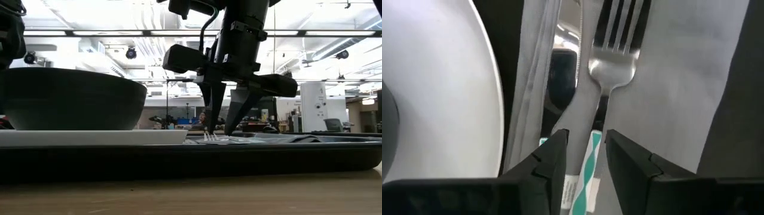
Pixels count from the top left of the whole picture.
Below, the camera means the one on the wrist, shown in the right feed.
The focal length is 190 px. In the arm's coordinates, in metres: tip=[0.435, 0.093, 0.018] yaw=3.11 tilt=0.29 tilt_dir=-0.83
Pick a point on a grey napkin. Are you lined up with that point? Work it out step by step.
Grey napkin: pixel (692, 90)
Spot straight below the gripper: (594, 131)
Error right in the picture: about 0.057 m
Error up in the picture: about 0.028 m
Picture right, in the arm's axes = (cos(yaw), sin(yaw)) = (cos(3.11), sin(3.11)) = (-1.000, 0.032)
Picture up, in the arm's axes = (-sin(yaw), cos(yaw)) = (-0.032, -1.000)
Move = error right * picture right + error up * picture up = 0.057 * (-1.000, 0.032) + 0.028 * (-0.032, -1.000) = (-0.058, -0.026) m
New position = tip + move = (0.435, 0.093) + (-0.058, -0.026) = (0.377, 0.067) m
Distance to move = sqrt((-0.058)^2 + (-0.026)^2) = 0.064 m
Lined up (within 0.02 m)? 0.064 >= 0.02, so no
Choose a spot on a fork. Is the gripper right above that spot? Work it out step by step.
Fork: pixel (611, 54)
Spot straight below the gripper: (594, 131)
Error right in the picture: about 0.008 m
Error up in the picture: about 0.049 m
Picture right, in the arm's axes = (cos(yaw), sin(yaw)) = (cos(3.11), sin(3.11)) = (-1.000, 0.032)
Picture up, in the arm's axes = (-sin(yaw), cos(yaw)) = (-0.032, -1.000)
Move = error right * picture right + error up * picture up = 0.008 * (-1.000, 0.032) + 0.049 * (-0.032, -1.000) = (-0.010, -0.049) m
New position = tip + move = (0.435, 0.093) + (-0.010, -0.049) = (0.425, 0.044) m
Distance to move = sqrt((-0.010)^2 + (-0.049)^2) = 0.050 m
Lined up (within 0.02 m)? 0.050 >= 0.02, so no
